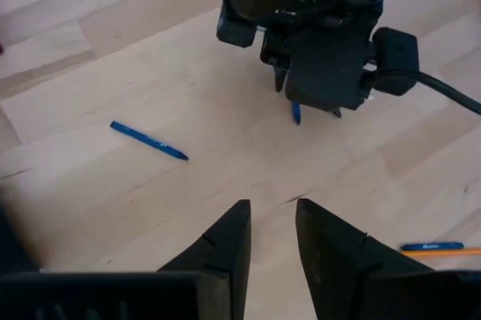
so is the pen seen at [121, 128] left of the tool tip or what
yes
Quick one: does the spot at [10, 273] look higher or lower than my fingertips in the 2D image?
lower
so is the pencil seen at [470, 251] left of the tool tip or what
no
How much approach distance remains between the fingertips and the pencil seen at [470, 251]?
8.7 inches
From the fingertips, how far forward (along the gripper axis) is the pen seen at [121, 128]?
8.0 inches
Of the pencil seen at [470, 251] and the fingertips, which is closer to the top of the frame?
the fingertips
